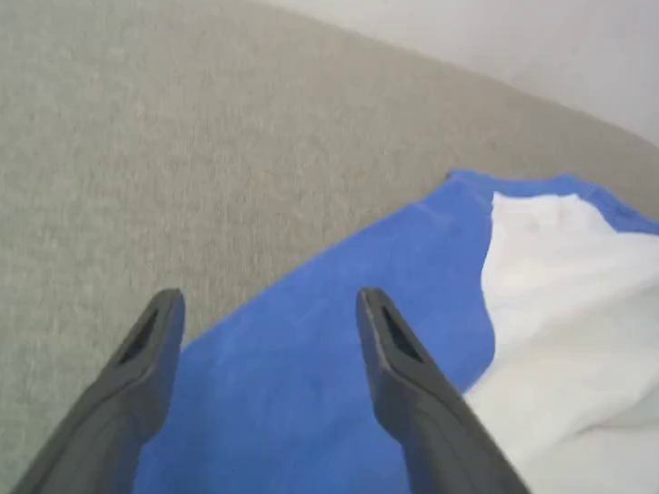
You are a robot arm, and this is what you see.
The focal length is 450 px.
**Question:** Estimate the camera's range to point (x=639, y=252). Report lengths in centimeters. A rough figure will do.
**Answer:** 32

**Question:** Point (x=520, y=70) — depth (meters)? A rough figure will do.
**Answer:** 0.63

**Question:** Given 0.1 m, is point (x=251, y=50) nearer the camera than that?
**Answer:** No.

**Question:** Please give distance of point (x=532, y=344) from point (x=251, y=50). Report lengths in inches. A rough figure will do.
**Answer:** 10

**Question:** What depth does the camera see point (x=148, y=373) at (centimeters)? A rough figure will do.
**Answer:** 8

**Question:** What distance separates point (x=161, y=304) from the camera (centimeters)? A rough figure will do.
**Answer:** 10

